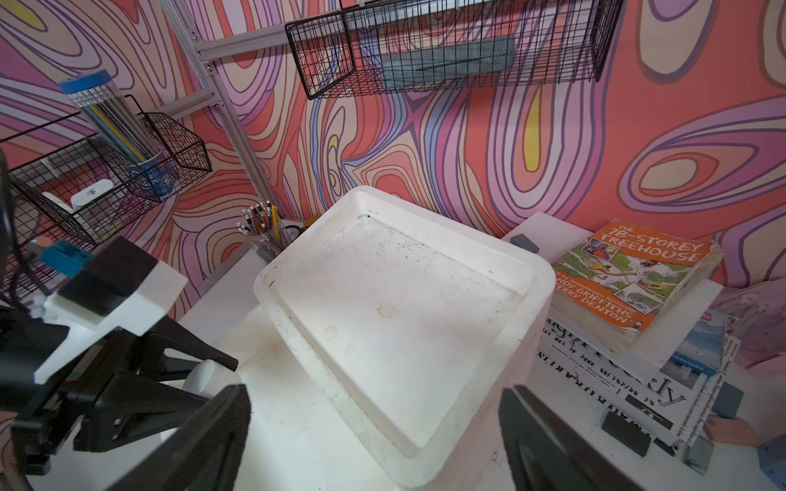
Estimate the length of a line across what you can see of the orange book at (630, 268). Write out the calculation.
Real size ≈ 14.8 cm
Endpoints: (597, 232), (667, 310)
Size in pixels = √((667 − 597)² + (310 − 232)²) = 105 px
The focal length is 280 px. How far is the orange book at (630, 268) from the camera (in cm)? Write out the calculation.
Distance = focal length × real size / size in pixels = 280 × 14.8 / 105 = 39.5 cm
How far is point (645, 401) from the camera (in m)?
0.348
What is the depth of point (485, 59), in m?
0.327
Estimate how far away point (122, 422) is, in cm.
20.2
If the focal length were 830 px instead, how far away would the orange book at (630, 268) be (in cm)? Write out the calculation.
Distance = focal length × real size / size in pixels = 830 × 14.8 / 105 = 117.0 cm
